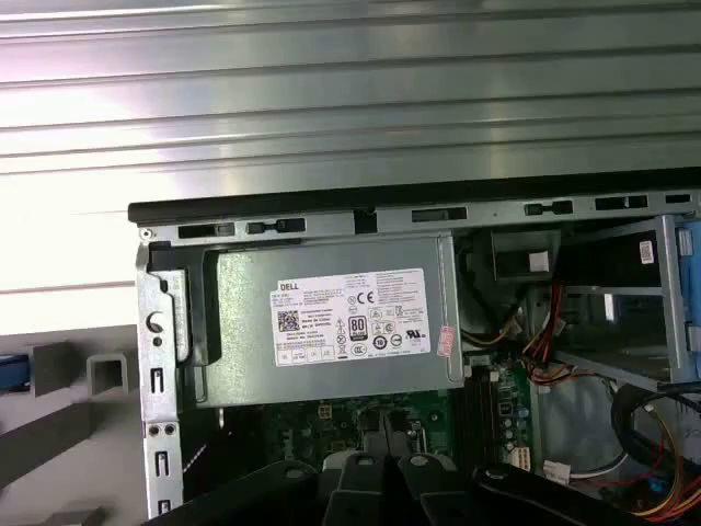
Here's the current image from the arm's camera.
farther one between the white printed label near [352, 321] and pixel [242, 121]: Pixel [242, 121]
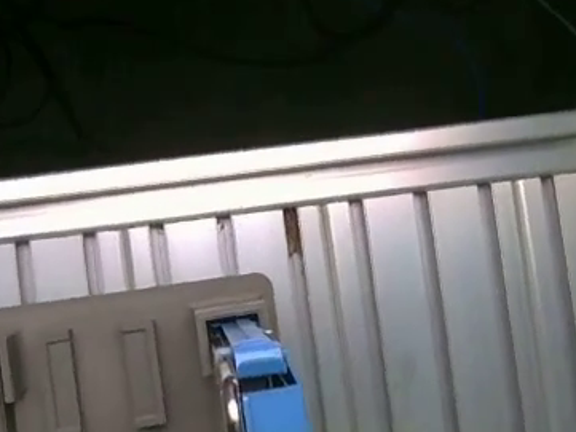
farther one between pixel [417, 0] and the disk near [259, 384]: Pixel [417, 0]
